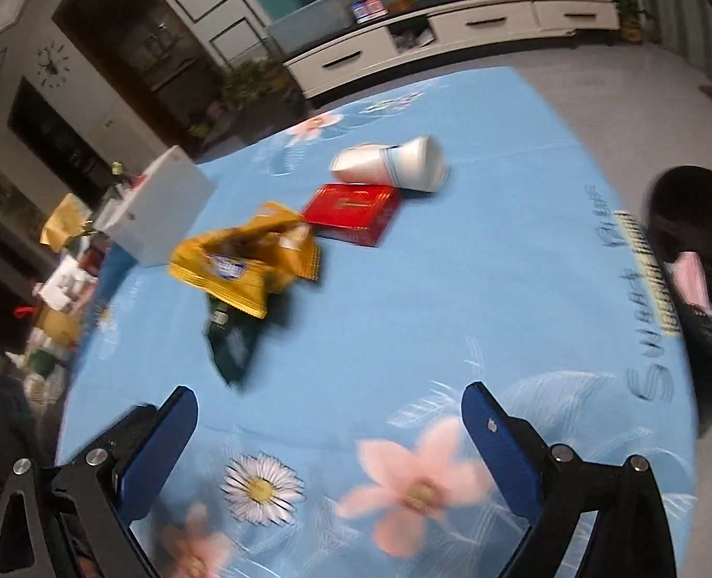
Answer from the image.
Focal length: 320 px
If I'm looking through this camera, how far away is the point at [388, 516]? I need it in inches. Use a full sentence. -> The depth at the point at [388, 516] is 6.0 in.
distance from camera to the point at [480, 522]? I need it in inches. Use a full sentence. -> The range from the camera to the point at [480, 522] is 5.1 in.
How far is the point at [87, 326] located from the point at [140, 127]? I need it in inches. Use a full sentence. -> The direct distance between the point at [87, 326] and the point at [140, 127] works out to 100.8 in.
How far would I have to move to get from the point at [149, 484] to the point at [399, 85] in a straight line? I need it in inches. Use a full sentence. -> The vector from the point at [149, 484] to the point at [399, 85] has a length of 71.7 in.
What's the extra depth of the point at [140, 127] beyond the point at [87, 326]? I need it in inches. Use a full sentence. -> The range offset of the point at [140, 127] beyond the point at [87, 326] is 63.3 in.
